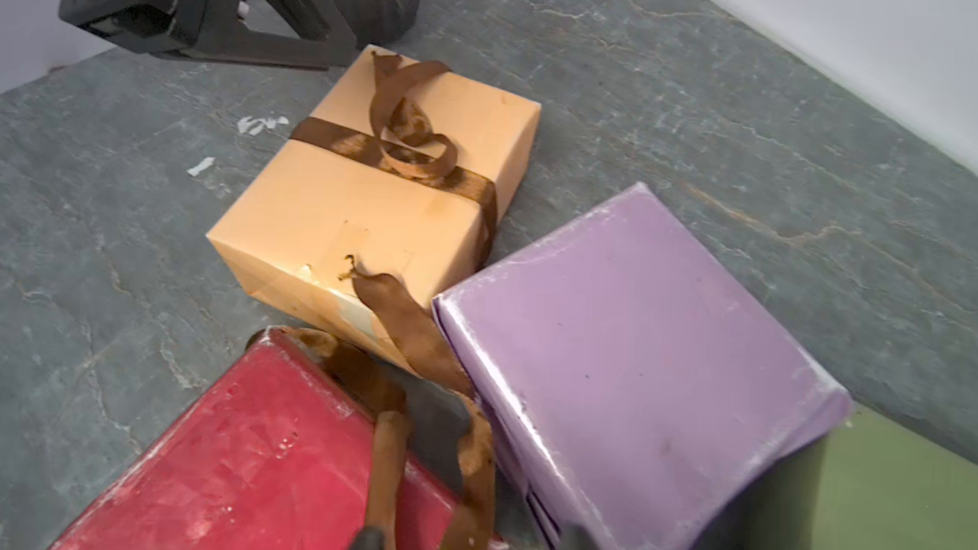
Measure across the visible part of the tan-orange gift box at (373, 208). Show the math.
Physical span ≈ 18.0 cm
Endpoints: (293, 316), (470, 80)
Span in the image = sqrt((470 - 293)^2 + (316 - 80)^2) = 295 px
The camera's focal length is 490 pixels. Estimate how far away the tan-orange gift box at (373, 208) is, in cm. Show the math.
Distance = focal length * physical span / span in the image = 490 * 18.0 / 295 = 29.9 cm
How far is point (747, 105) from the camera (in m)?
0.420
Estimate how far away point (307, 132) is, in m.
0.299
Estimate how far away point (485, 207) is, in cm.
28.2
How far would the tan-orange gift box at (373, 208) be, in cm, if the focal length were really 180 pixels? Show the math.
Distance = focal length * physical span / span in the image = 180 * 18.0 / 295 = 11.0 cm
